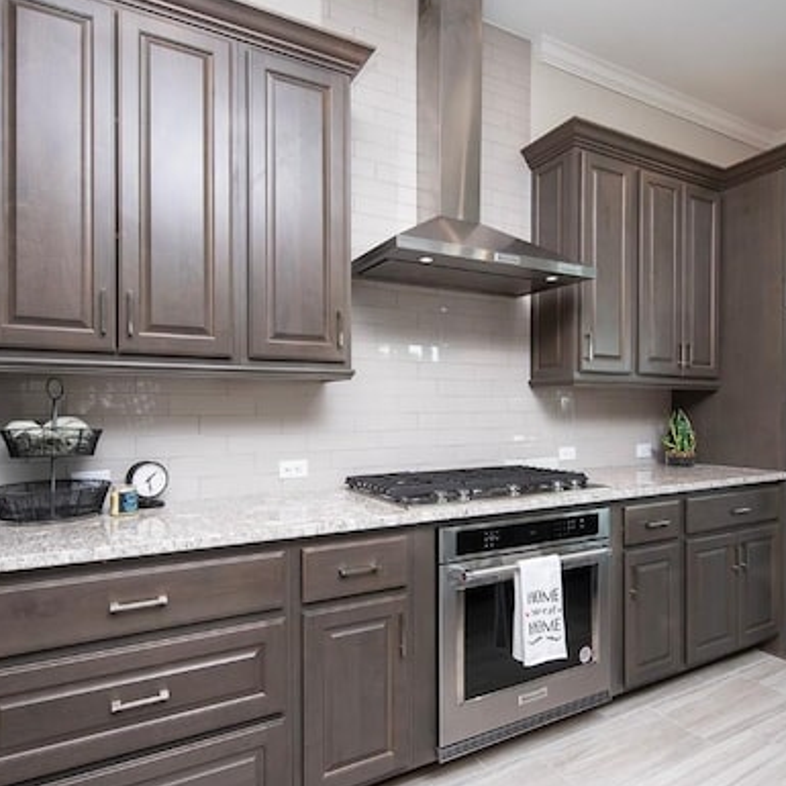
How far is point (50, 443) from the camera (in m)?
1.724
